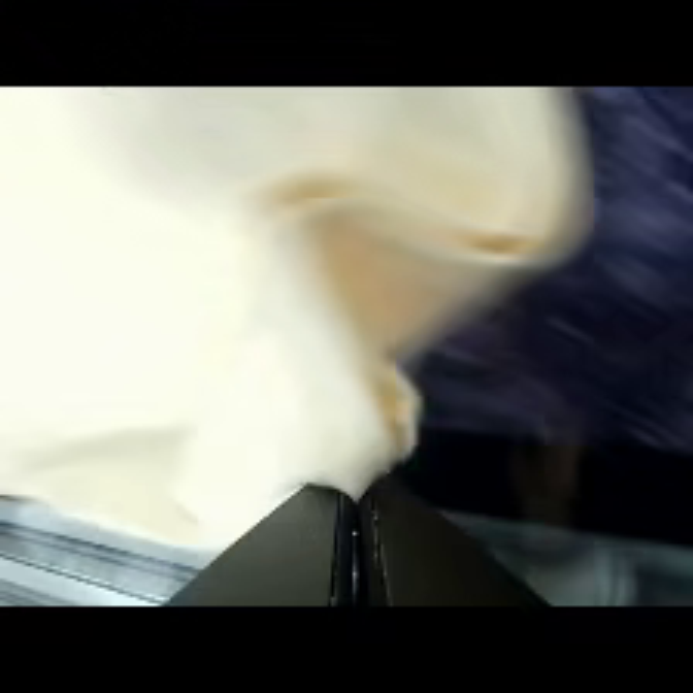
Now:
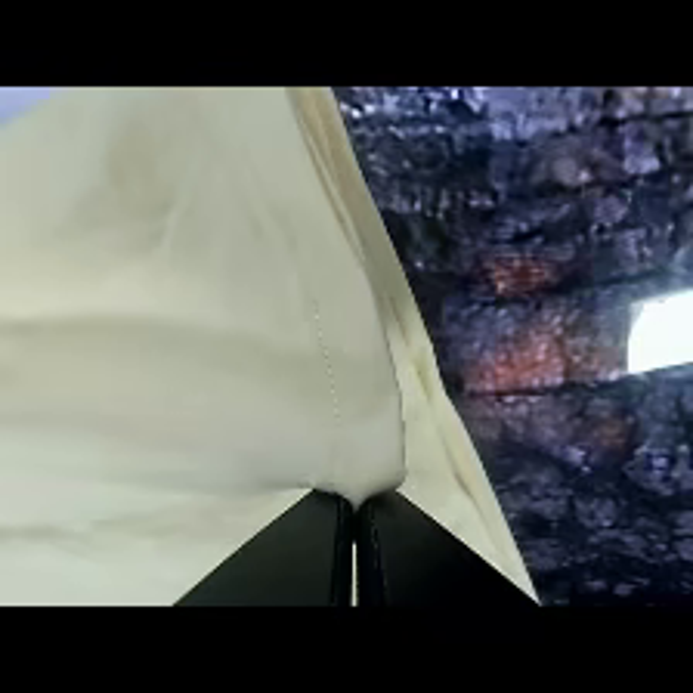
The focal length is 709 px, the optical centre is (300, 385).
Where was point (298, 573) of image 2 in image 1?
on the gripper
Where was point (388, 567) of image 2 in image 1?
on the gripper
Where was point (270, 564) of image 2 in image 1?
on the gripper
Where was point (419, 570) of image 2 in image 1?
on the gripper
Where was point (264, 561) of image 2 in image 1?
on the gripper
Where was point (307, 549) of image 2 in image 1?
on the gripper
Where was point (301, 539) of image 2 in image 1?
on the gripper
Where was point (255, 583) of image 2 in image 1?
on the gripper
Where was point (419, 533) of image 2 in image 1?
on the gripper
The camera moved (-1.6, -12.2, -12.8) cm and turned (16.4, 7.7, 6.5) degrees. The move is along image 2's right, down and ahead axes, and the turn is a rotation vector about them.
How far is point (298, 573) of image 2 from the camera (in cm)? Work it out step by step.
Same point in image 1: it moves with the camera, so can't triangulate
Depth ≈ 11.1 cm
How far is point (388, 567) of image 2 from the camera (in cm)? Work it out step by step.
Same point in image 1: it moves with the camera, so can't triangulate
Depth ≈ 11.5 cm
